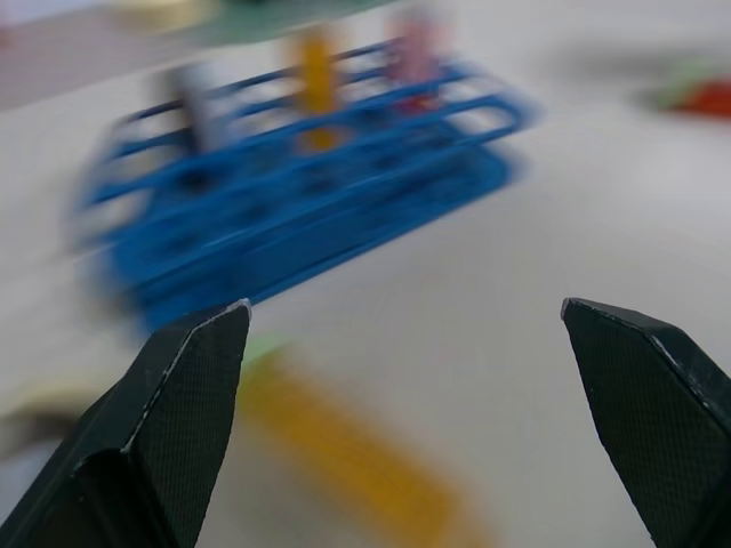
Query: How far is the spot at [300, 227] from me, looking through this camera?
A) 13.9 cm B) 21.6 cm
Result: B)
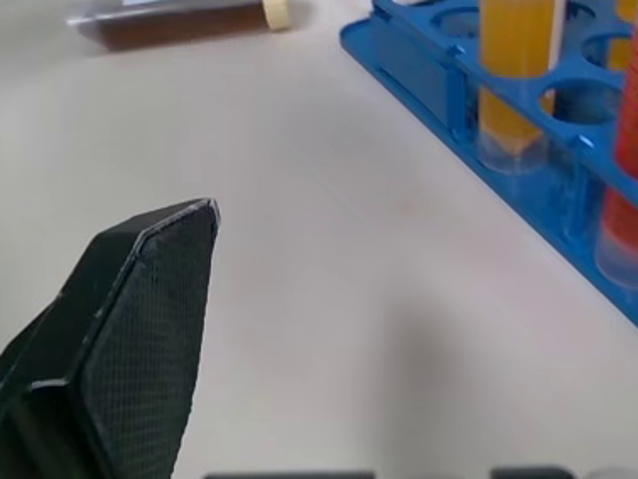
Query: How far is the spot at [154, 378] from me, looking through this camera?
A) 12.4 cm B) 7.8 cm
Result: B)
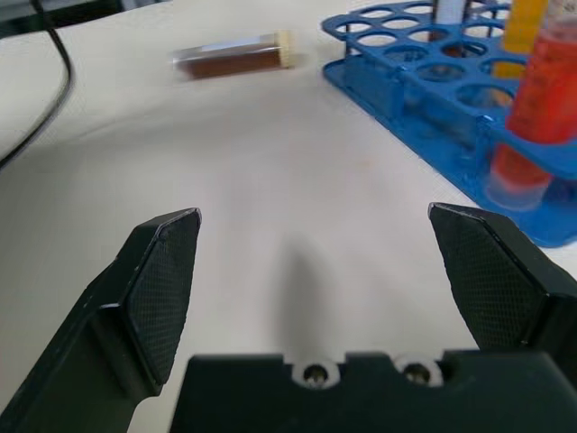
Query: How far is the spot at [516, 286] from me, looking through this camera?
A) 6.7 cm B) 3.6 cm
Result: A)
